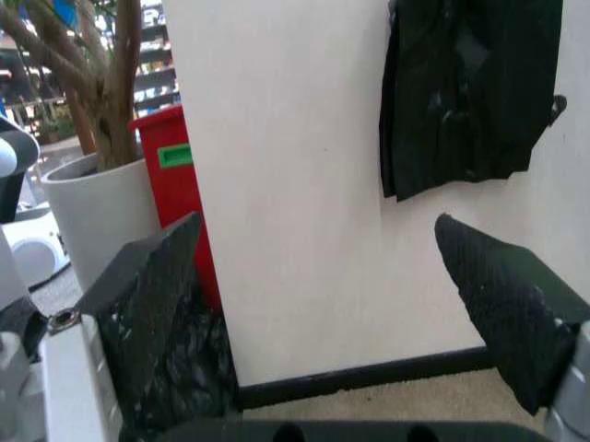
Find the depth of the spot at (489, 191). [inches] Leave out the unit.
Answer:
25.6
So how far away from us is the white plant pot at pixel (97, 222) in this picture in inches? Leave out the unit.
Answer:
32.1
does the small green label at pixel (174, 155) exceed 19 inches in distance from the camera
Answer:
yes
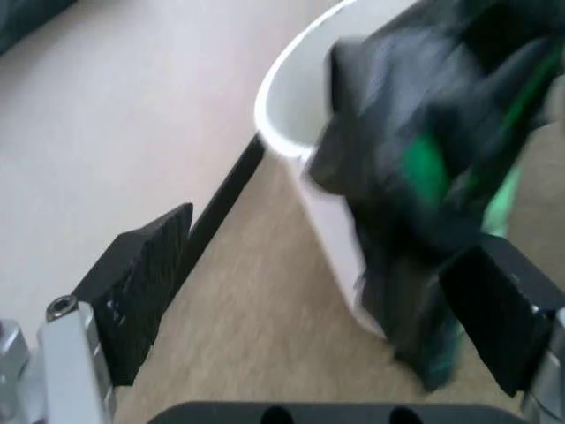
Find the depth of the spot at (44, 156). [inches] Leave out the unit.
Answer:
16.7
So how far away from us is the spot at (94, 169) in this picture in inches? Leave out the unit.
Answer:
18.7
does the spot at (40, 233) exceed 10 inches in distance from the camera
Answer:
yes
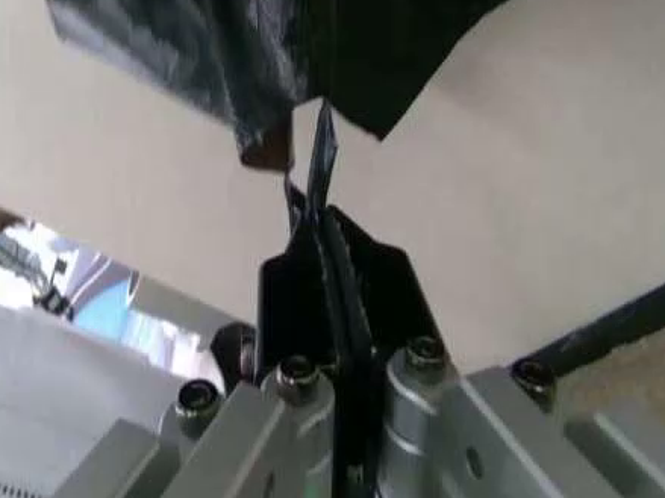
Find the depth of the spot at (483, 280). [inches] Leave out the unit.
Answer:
22.2
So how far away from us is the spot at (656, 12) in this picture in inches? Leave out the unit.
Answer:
13.8
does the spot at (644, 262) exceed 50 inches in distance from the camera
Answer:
no
